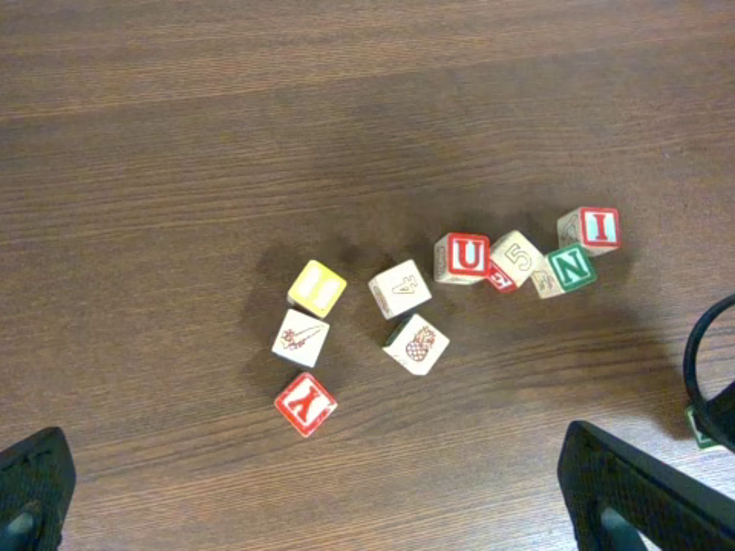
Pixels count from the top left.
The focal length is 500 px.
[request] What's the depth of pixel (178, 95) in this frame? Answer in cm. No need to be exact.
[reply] 38 cm from the camera.
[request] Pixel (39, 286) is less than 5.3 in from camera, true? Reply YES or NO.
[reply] NO
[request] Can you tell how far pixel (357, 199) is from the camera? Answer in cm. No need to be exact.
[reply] About 39 cm from the camera.
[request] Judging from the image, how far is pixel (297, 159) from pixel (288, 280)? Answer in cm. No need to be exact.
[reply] Roughly 10 cm.
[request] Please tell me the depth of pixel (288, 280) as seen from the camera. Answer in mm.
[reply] 365 mm, roughly.
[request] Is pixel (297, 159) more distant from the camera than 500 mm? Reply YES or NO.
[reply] NO
